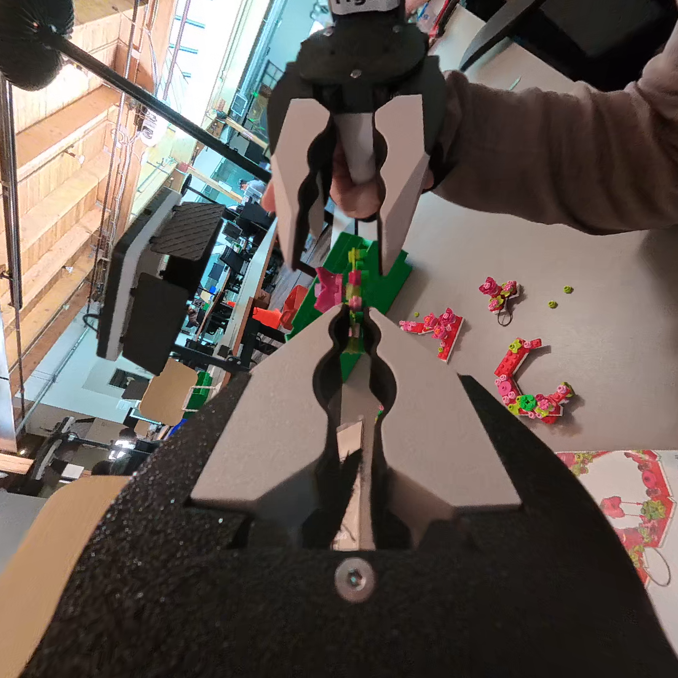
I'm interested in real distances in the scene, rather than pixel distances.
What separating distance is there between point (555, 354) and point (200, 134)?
1.56 metres

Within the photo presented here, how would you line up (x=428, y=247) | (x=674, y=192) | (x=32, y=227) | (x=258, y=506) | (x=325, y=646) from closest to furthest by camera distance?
1. (x=325, y=646)
2. (x=258, y=506)
3. (x=674, y=192)
4. (x=428, y=247)
5. (x=32, y=227)

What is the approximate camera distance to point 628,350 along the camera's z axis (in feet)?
0.91

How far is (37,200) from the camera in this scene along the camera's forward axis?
502.6cm

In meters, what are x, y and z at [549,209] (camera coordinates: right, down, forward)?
(0.176, -0.107, 0.276)

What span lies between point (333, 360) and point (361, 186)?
0.562 feet

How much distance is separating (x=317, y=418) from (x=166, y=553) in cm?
3.8

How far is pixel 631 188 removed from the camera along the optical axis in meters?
0.25

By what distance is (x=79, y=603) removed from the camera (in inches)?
2.02

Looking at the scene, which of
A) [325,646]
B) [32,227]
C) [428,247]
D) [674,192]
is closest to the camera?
[325,646]

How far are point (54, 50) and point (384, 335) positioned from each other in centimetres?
188.4

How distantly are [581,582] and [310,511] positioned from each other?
50mm

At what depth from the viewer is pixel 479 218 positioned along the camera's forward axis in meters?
0.53

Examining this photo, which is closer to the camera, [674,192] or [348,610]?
[348,610]

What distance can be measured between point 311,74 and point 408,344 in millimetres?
175

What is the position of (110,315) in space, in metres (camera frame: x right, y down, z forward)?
(-0.359, -0.036, 0.552)

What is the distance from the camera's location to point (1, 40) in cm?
111.2

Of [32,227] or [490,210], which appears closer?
[490,210]

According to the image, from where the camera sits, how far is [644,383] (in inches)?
10.23

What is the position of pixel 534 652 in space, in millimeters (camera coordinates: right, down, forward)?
(25, 40, 41)

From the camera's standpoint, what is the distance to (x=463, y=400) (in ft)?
0.28

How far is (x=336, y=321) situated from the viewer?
0.393 ft

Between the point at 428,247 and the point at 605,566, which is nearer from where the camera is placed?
the point at 605,566
